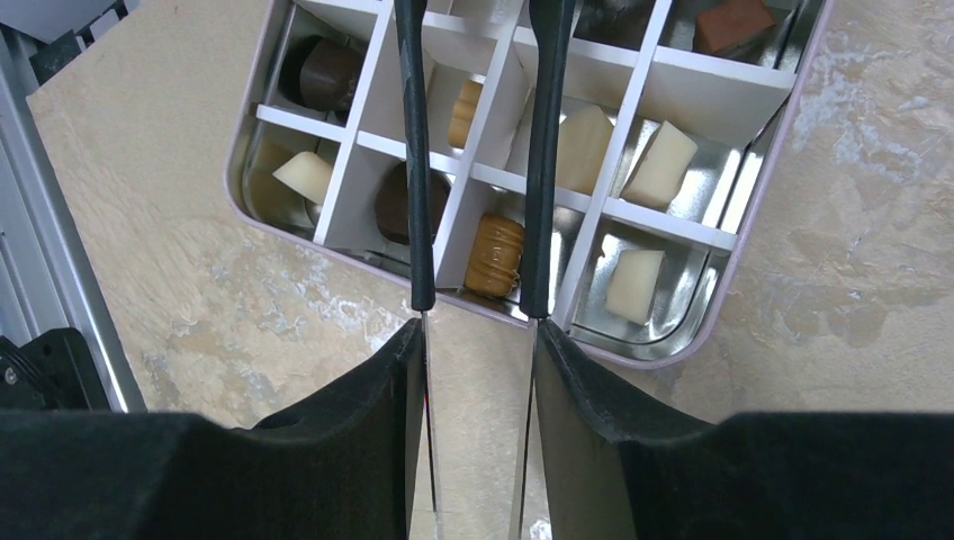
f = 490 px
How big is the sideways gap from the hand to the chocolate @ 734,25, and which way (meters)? It's 0.08 meters to the right.
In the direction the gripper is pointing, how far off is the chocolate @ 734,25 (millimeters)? The chocolate @ 734,25: 81 millimeters.
